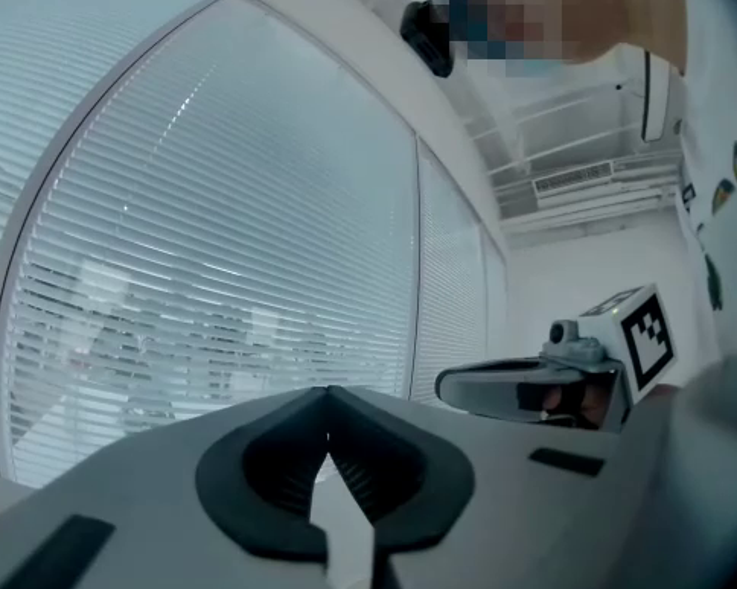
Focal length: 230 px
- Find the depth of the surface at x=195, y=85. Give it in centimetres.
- Roughly 32.8 cm.
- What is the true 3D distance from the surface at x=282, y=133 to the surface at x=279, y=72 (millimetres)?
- Roughly 271 mm.
